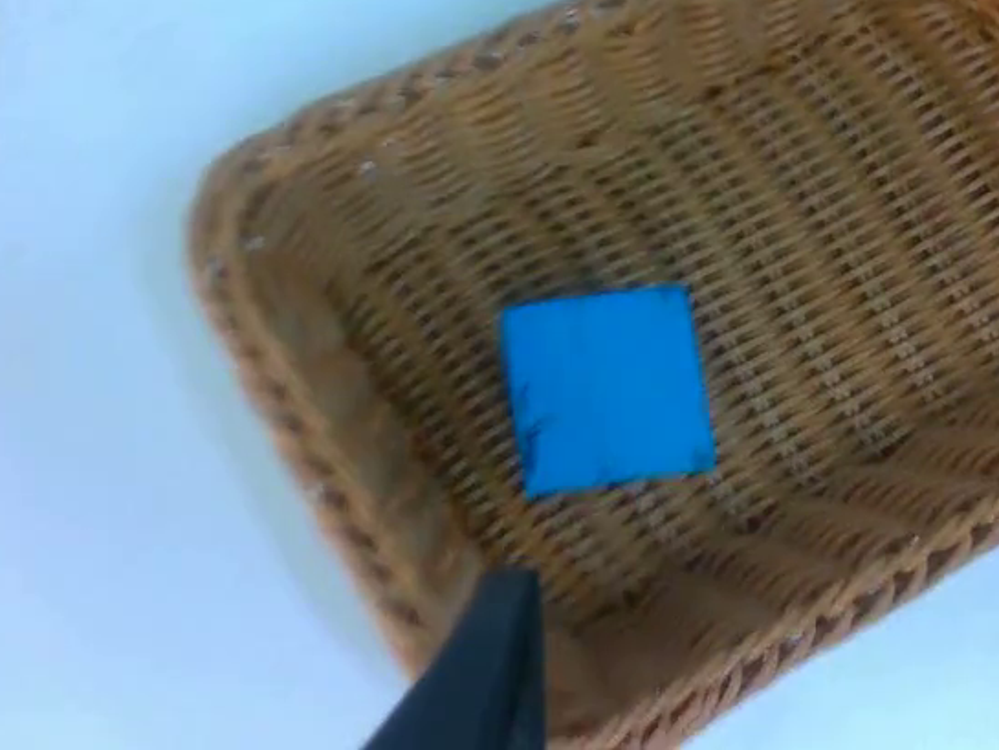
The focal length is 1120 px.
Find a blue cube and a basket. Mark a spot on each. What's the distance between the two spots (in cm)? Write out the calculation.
Blue cube: at (609, 409), depth ~ 28.7 cm
Basket: at (853, 116), depth ~ 36.6 cm
Gap across the image ~ 12.1 cm
Depth gap = 36.6 - 28.7 = 7.9 cm
Total distance = sqrt(gap across the image**2 + depth gap**2) = sqrt(12.1**2 + 7.9**2) = 14.5 cm
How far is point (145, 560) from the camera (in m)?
0.34
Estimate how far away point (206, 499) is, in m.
0.34
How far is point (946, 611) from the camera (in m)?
0.36
